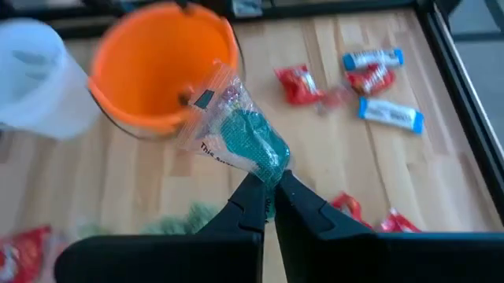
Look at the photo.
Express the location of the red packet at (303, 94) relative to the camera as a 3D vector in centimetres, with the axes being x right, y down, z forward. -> 8.0, -6.9, 39.0
